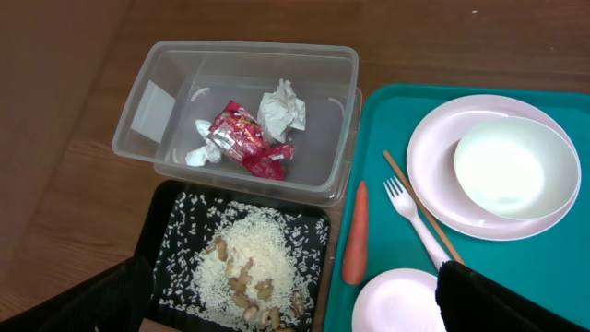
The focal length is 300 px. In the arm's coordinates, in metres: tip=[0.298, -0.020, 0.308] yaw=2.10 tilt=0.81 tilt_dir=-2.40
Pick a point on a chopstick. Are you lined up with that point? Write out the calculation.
Chopstick: at (404, 179)
Going straight down, the gripper lands at: (346, 270)
Gap right in the image: about 0.079 m
Gap up in the image: about 0.114 m
Image right, in the arm's axes = (cos(yaw), sin(yaw)) = (cos(2.10), sin(2.10)) = (-0.505, 0.863)
Image up, in the arm's axes = (-sin(yaw), cos(yaw)) = (-0.863, -0.505)
Move = gap right * image right + gap up * image up = 0.079 * (-0.505, 0.863) + 0.114 * (-0.863, -0.505) = (-0.138, 0.011) m
Target = tip + move = (0.298, -0.020) + (-0.138, 0.011) = (0.160, -0.009) m
Distance to move = sqrt((-0.138)^2 + 0.011^2) = 0.138 m
Lined up (within 0.02 m)? 0.138 >= 0.02, so no
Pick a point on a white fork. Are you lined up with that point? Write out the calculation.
White fork: at (412, 219)
Going straight down, the gripper lands at: (346, 270)
Gap right in the image: about 0.084 m
Gap up in the image: about 0.060 m
Image right, in the arm's axes = (cos(yaw), sin(yaw)) = (cos(2.10), sin(2.10)) = (-0.505, 0.863)
Image up, in the arm's axes = (-sin(yaw), cos(yaw)) = (-0.863, -0.505)
Move = gap right * image right + gap up * image up = 0.084 * (-0.505, 0.863) + 0.060 * (-0.863, -0.505) = (-0.094, 0.042) m
Target = tip + move = (0.298, -0.020) + (-0.094, 0.042) = (0.204, 0.022) m
Distance to move = sqrt((-0.094)^2 + 0.042^2) = 0.103 m
Lined up (within 0.02 m)? 0.103 >= 0.02, so no
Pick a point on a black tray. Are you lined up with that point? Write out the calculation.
Black tray: at (171, 242)
Going straight down, the gripper lands at: (346, 270)
Gap right in the image: about -0.264 m
Gap up in the image: about 0.040 m
Image right, in the arm's axes = (cos(yaw), sin(yaw)) = (cos(2.10), sin(2.10)) = (-0.505, 0.863)
Image up, in the arm's axes = (-sin(yaw), cos(yaw)) = (-0.863, -0.505)
Move = gap right * image right + gap up * image up = -0.264 * (-0.505, 0.863) + 0.040 * (-0.863, -0.505) = (0.099, -0.248) m
Target = tip + move = (0.298, -0.020) + (0.099, -0.248) = (0.397, -0.268) m
Distance to move = sqrt(0.099^2 + (-0.248)^2) = 0.267 m
Lined up (within 0.02 m)? 0.267 >= 0.02, so no
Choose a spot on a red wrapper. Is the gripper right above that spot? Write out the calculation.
Red wrapper: at (241, 138)
Going straight down, the gripper lands at: (346, 270)
Gap right in the image: about -0.139 m
Gap up in the image: about 0.177 m
Image right, in the arm's axes = (cos(yaw), sin(yaw)) = (cos(2.10), sin(2.10)) = (-0.505, 0.863)
Image up, in the arm's axes = (-sin(yaw), cos(yaw)) = (-0.863, -0.505)
Move = gap right * image right + gap up * image up = -0.139 * (-0.505, 0.863) + 0.177 * (-0.863, -0.505) = (-0.083, -0.209) m
Target = tip + move = (0.298, -0.020) + (-0.083, -0.209) = (0.215, -0.229) m
Distance to move = sqrt((-0.083)^2 + (-0.209)^2) = 0.225 m
Lined up (within 0.02 m)? 0.225 >= 0.02, so no
